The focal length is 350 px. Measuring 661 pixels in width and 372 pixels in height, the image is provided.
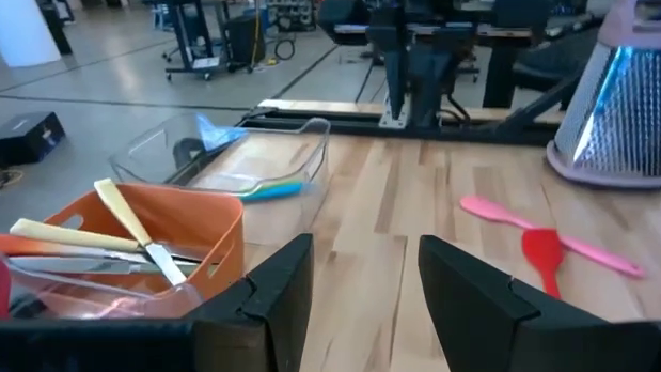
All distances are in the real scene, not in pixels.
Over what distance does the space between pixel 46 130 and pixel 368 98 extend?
2.62 m

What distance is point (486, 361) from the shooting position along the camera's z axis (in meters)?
0.07

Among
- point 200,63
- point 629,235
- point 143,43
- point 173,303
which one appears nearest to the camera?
point 173,303

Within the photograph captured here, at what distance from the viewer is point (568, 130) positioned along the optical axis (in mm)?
495

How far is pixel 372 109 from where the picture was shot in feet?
2.57

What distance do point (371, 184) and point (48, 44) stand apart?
5665 mm

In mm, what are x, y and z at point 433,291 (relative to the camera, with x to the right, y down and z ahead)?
(28, 29, 93)

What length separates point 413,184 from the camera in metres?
0.53

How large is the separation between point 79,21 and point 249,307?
299.47 inches

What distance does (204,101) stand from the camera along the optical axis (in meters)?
3.42

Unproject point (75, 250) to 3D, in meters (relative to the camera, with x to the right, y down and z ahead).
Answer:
(-0.254, 0.064, 0.344)

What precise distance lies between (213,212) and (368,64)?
4.07 meters

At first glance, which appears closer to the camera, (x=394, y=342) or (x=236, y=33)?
(x=394, y=342)

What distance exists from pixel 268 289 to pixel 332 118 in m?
0.69

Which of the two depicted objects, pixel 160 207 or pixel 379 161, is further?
pixel 379 161

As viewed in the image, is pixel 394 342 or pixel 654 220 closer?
pixel 394 342

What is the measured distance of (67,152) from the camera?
8.662ft

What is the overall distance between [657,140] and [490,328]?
0.55 meters

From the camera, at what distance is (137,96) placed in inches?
143.54

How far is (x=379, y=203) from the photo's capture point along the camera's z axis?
48.9 cm

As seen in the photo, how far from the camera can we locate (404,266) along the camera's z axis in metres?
0.39

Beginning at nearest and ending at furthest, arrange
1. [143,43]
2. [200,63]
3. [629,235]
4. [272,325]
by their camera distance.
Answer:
[272,325]
[629,235]
[200,63]
[143,43]

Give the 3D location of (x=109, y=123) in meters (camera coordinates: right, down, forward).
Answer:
(-1.956, -0.553, 3.070)
